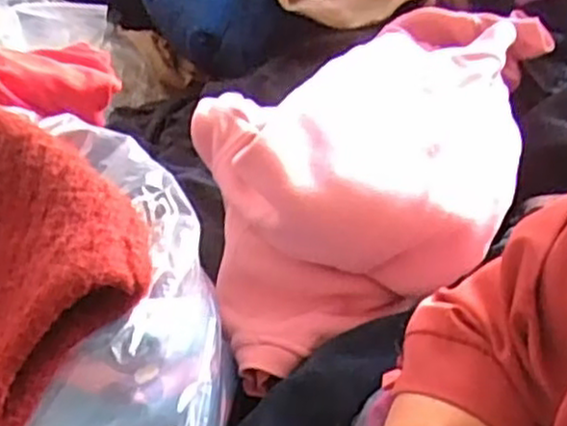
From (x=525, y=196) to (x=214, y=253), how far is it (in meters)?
0.270

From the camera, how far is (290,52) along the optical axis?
0.723 metres

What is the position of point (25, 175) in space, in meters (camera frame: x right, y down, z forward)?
(-0.146, -0.021, 0.421)

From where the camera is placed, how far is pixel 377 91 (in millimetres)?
610

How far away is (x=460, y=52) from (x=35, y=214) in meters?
0.375

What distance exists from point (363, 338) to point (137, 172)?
8.17 inches

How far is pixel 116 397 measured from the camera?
1.378 ft

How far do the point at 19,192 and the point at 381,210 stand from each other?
9.27 inches

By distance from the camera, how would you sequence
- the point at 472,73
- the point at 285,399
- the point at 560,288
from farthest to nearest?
the point at 472,73, the point at 285,399, the point at 560,288

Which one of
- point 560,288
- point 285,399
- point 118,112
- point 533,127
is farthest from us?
point 118,112

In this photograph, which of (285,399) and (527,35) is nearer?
(285,399)

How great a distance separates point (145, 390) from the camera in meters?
0.431

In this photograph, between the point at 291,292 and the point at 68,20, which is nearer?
the point at 291,292

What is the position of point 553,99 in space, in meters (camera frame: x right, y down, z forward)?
(0.246, -0.103, 0.680)

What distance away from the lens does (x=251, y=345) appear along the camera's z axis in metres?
0.546

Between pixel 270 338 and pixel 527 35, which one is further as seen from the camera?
pixel 527 35

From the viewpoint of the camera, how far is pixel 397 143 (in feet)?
1.997

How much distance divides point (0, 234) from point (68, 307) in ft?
0.263

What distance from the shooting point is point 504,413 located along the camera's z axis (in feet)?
1.156

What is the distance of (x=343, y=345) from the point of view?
553 mm

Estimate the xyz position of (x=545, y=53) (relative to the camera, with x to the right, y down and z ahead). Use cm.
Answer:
(24.8, -15.1, 70.8)

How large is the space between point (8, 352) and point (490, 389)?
23.5 cm

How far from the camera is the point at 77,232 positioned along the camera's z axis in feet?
1.277
